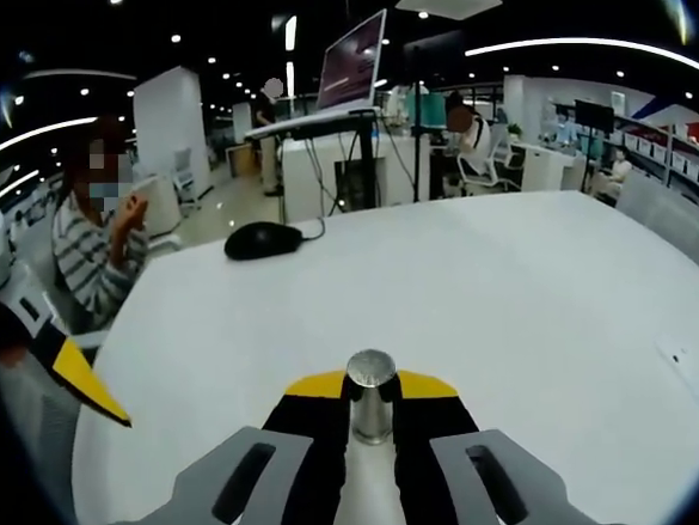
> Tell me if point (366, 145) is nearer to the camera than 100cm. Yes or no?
yes
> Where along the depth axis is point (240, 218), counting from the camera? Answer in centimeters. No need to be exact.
The camera is separated from point (240, 218) by 269cm.
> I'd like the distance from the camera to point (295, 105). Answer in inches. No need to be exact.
The distance between the lens and point (295, 105) is 163in.
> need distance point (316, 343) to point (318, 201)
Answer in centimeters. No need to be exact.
The vector from point (316, 343) to point (318, 201) has a length of 180cm.
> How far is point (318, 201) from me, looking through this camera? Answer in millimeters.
The estimated depth of point (318, 201) from the camera is 1893mm.
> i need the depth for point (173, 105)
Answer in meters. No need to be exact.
Relative to the camera, point (173, 105) sits at a depth of 2.56m.
